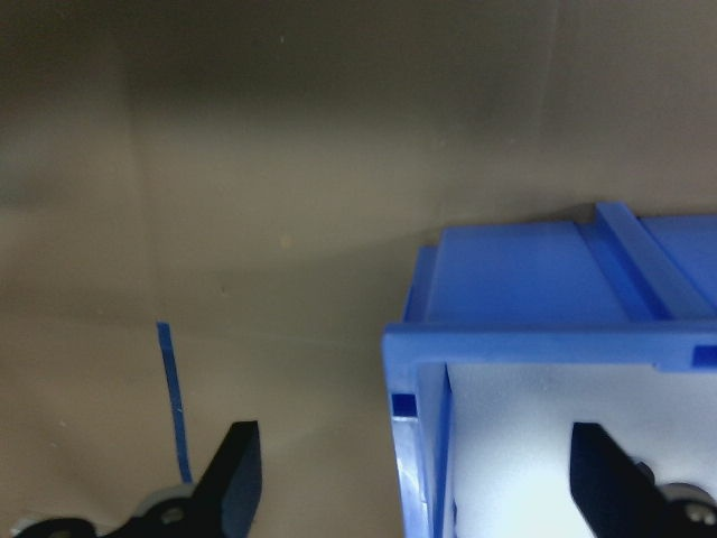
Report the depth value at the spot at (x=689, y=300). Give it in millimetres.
Approximately 169 mm.
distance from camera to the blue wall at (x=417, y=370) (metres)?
Approximately 0.168 m.
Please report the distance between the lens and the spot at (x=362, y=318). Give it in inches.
Roughly 12.3 in from the viewpoint.
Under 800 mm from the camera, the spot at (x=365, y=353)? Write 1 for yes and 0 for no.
1
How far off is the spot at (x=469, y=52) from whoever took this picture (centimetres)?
Close to 24.4 cm.
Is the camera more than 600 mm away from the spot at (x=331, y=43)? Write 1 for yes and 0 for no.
0
